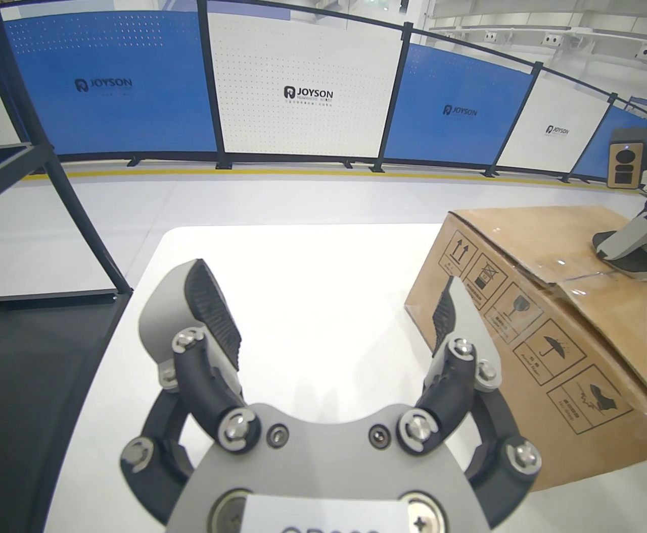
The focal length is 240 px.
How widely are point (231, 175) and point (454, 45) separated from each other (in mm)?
2208

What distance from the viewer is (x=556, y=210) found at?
0.957 feet

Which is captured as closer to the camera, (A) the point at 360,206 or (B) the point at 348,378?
(B) the point at 348,378

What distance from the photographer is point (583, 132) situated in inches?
102.59

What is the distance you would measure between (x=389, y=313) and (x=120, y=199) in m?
2.018

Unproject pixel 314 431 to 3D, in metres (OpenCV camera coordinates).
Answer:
(-0.004, 0.042, 0.060)

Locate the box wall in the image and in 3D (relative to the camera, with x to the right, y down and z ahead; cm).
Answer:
(530, 353), at (15.6, 6.8, 18.0)

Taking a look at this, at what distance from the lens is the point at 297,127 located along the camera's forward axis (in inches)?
80.91

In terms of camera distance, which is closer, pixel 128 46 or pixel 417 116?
pixel 128 46

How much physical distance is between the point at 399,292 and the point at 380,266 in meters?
0.064

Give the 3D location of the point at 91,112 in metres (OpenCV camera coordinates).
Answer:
(-1.748, -1.131, 1.620)

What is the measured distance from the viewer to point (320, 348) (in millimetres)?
300

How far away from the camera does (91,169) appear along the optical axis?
184.1 cm

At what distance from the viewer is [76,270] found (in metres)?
1.063

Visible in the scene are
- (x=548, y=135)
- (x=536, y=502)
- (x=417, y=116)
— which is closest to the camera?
(x=536, y=502)

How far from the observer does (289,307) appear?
0.342 metres

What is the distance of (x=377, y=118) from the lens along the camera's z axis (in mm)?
2142

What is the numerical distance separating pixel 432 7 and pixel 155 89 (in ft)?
15.177
